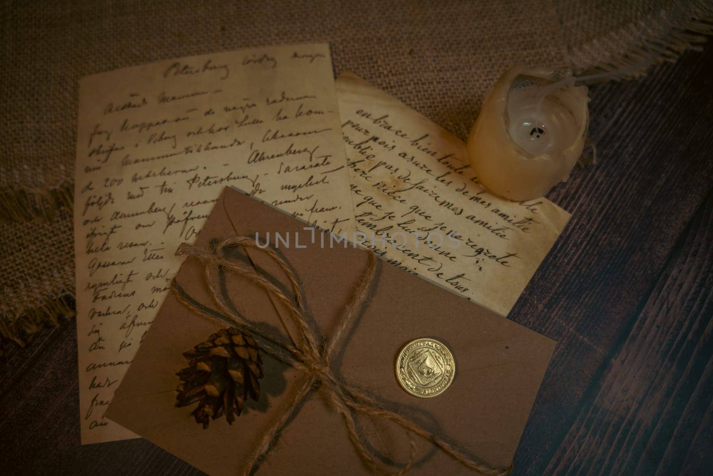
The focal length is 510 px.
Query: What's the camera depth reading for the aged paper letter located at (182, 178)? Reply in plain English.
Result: That's 255 millimetres.
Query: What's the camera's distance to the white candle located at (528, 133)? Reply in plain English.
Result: It's roughly 235 millimetres from the lens.
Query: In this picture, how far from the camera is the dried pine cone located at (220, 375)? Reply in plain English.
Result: The dried pine cone located at (220, 375) sits about 202 millimetres away.
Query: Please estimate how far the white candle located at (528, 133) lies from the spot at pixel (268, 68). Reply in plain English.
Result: Around 134 millimetres.
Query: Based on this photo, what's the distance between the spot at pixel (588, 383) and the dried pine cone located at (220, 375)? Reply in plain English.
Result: 169 millimetres or so.
